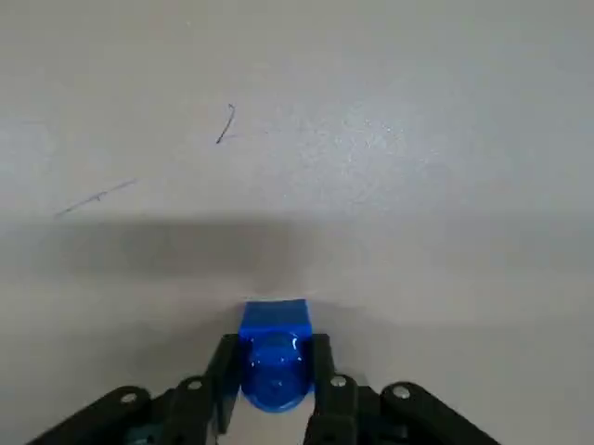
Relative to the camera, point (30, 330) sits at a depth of 18.1 cm.
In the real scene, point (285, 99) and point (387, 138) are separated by 5.5 cm, point to point.
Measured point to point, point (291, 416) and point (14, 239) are 16.8 cm apart.
